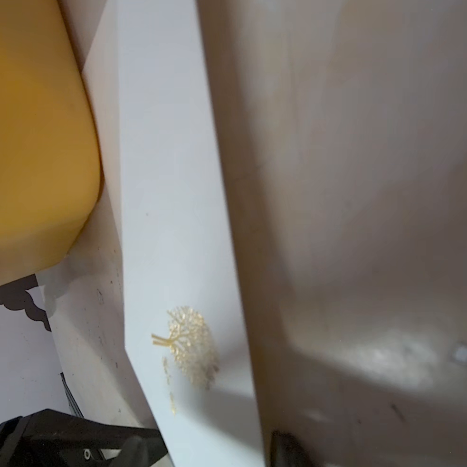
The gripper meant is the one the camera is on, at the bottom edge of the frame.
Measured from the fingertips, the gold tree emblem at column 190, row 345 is 0.04 metres away.
